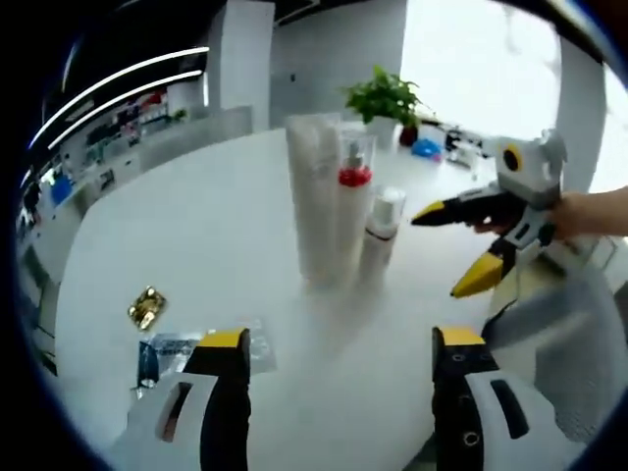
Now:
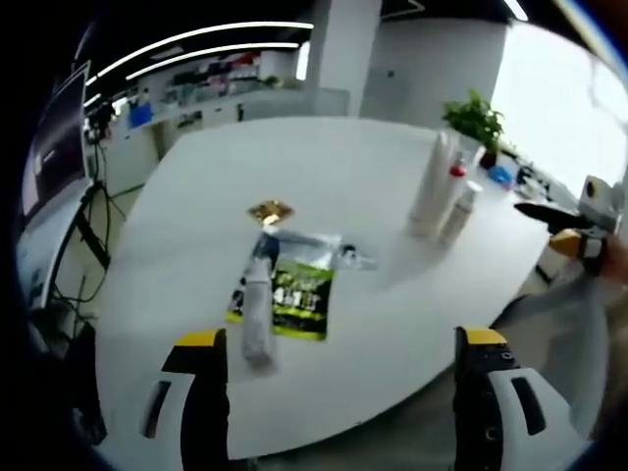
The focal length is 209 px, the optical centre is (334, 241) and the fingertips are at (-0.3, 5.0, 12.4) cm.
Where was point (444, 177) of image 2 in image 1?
[331, 193]
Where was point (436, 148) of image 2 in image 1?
[296, 155]
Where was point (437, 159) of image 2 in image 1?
[304, 170]
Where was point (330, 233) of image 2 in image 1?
[211, 324]
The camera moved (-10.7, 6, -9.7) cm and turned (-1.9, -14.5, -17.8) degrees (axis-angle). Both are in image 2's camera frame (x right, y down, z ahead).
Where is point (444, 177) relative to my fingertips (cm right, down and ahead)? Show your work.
Same point in image 1: (331, 193)
Lens distortion: too large to triangulate
Estimated depth ≈ 26.7 cm
Right of the camera ≈ 16.1 cm
Down from the camera ≈ -9.5 cm
From the fingertips = (right, down, depth) - fingertips = (16.1, -9.5, 26.7) - (-0.3, 5.0, 12.4) = (16.4, -14.5, 14.3) cm
Between the fingers? no
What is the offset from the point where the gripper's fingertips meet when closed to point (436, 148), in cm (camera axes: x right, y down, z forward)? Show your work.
Same point in image 1: (296, 155)
Lens distortion: too large to triangulate
Estimated depth ≈ 23.3 cm
Right of the camera ≈ 13.4 cm
Down from the camera ≈ -12.3 cm
From the fingertips = (right, down, depth) - fingertips = (13.4, -12.3, 23.3) - (-0.3, 5.0, 12.4) = (13.7, -17.3, 10.9) cm
Between the fingers? no
